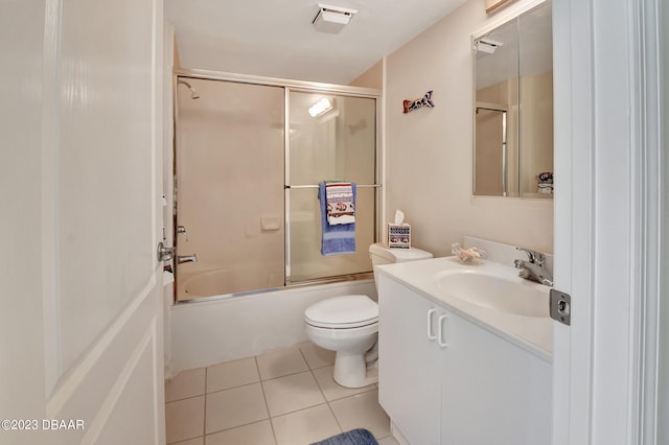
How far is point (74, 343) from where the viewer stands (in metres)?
0.48

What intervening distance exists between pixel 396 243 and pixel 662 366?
156cm

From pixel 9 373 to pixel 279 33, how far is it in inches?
91.1

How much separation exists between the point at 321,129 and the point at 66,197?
2330 mm

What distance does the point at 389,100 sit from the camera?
8.13 feet

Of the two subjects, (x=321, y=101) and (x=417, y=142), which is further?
(x=321, y=101)

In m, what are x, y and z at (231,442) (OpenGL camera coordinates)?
(-0.49, -1.04, -1.44)

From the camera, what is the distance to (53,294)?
0.42 metres

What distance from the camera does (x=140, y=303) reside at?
80cm

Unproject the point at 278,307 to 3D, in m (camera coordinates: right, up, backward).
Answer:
(-0.43, -0.65, -2.32)

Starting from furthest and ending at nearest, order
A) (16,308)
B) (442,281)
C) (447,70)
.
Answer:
(447,70)
(442,281)
(16,308)

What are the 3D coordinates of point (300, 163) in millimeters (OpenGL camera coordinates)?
(-281, 488, -2520)

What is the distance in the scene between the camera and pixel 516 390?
819mm

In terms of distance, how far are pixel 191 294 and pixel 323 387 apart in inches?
52.1

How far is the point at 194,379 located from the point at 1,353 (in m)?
1.93

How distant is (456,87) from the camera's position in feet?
5.77

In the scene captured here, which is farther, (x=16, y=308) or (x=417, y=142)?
(x=417, y=142)

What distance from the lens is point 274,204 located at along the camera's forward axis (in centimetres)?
277

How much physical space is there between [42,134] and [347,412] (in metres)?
1.74

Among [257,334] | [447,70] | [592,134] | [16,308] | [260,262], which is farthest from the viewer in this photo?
[260,262]

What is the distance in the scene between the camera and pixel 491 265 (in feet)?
4.85

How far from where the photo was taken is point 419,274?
1340 mm

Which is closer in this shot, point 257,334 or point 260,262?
point 257,334
